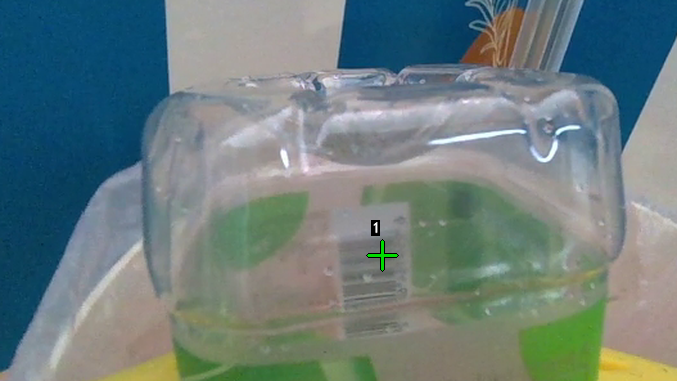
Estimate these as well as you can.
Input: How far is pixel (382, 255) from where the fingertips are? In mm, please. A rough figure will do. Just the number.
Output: 39
